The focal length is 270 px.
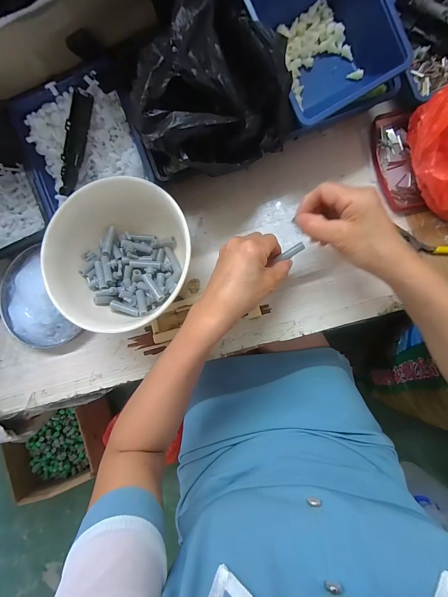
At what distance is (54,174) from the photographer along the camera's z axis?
1.145 feet

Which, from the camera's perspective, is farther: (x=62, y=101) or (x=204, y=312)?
(x=62, y=101)

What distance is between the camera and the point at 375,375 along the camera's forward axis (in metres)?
0.83

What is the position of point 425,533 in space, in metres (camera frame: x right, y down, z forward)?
(0.153, 0.178, 0.202)

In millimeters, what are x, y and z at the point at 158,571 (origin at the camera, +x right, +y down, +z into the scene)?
(-49, 206, 201)

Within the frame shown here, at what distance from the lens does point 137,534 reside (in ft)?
0.67

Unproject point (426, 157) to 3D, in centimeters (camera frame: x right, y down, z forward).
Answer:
(20.4, -14.2, 26.8)

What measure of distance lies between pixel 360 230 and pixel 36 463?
1.27 m

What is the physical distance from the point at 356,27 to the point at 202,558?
20.39 inches

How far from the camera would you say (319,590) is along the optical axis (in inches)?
7.24

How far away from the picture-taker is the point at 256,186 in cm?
36.4

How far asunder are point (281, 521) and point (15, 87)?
54.8cm

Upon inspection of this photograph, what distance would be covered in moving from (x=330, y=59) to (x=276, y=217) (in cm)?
18.2

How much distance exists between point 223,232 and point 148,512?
32.0 cm

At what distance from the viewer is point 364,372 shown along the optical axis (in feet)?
2.96

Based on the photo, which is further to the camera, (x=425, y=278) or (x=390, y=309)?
(x=390, y=309)

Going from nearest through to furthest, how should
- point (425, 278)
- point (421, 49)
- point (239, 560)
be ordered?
point (239, 560)
point (425, 278)
point (421, 49)

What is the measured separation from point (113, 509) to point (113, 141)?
15.82 inches

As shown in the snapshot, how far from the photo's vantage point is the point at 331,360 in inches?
17.35

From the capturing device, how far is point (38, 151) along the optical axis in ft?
1.12

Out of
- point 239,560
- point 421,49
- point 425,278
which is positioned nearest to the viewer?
point 239,560

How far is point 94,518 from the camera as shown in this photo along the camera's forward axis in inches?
9.10

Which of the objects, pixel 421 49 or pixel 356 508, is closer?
pixel 356 508
